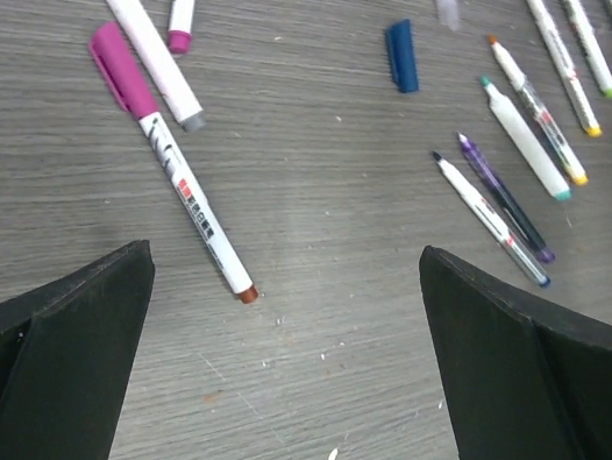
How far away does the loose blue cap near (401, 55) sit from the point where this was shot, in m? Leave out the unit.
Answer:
0.265
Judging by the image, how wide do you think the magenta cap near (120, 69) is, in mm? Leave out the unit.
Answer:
15
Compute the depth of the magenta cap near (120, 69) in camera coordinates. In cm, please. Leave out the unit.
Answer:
19.6
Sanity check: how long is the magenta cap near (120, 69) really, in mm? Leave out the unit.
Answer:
40
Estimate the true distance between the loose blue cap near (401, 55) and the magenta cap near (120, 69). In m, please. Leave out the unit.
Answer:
0.157
